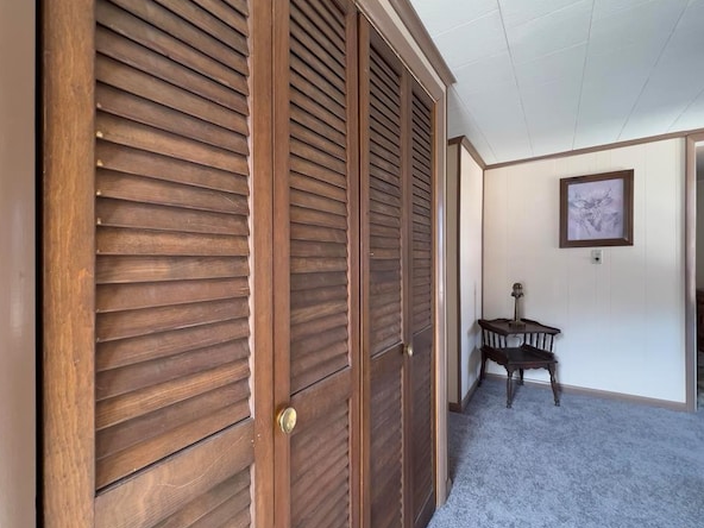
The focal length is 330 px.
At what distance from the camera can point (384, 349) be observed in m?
1.17

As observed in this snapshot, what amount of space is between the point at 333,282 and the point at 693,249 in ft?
10.8

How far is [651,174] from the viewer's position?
2.85m

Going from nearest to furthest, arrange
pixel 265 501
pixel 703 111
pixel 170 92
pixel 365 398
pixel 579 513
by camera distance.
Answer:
pixel 170 92 < pixel 265 501 < pixel 365 398 < pixel 579 513 < pixel 703 111

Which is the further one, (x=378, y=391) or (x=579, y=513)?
(x=579, y=513)

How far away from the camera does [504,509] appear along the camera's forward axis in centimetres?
166

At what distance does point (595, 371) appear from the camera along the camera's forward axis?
3.03 m

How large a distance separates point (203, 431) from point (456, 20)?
166 centimetres

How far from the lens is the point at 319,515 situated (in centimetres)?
84

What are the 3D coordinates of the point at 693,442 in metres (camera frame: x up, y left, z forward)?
(-1.21, -2.31, 2.27)

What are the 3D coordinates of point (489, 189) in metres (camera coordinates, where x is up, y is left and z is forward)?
(0.78, -1.44, 3.50)

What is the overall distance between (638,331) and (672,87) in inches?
76.3

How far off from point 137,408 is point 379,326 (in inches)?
31.1

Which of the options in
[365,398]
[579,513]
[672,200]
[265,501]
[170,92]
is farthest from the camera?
[672,200]

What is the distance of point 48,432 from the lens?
380 millimetres

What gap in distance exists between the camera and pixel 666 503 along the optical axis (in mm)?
1714

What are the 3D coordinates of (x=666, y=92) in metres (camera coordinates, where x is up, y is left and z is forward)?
(1.03, -1.89, 2.04)

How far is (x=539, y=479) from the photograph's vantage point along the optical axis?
188 cm

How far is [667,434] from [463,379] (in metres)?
1.38

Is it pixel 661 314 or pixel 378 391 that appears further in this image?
pixel 661 314

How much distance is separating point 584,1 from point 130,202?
1.73 metres

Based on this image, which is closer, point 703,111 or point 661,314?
point 703,111

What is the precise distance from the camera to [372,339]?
1.10 m
